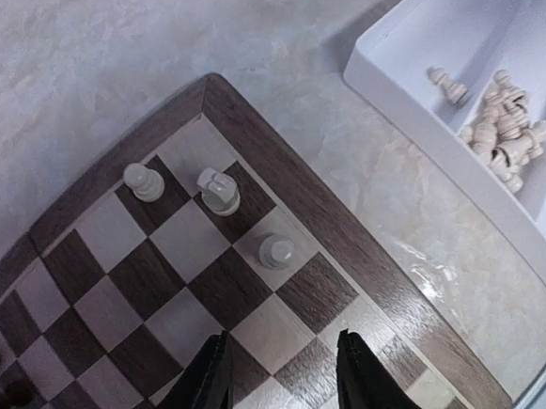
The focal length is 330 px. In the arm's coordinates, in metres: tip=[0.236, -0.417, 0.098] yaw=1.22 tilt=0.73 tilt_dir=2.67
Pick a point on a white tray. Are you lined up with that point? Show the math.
White tray: at (487, 14)
Where the gripper would land if lowered straight down: (271, 321)
Error right in the image ≈ 0.209 m
Error up in the image ≈ 0.240 m
Image right, in the arm's axes = (cos(yaw), sin(yaw)) = (cos(1.22), sin(1.22)) = (0.344, 0.939)
Image up, in the arm's axes = (-sin(yaw), cos(yaw)) = (-0.939, 0.344)
Move = error right × image right + error up × image up = 0.209 × (0.344, 0.939) + 0.240 × (-0.939, 0.344) = (-0.153, 0.279) m
New position = tip + move = (0.236, -0.417) + (-0.153, 0.279) = (0.083, -0.138) m
Length of the move = √((-0.153)² + 0.279²) = 0.318 m
Lined up (within 0.02 m)? 0.318 ≥ 0.02, so no
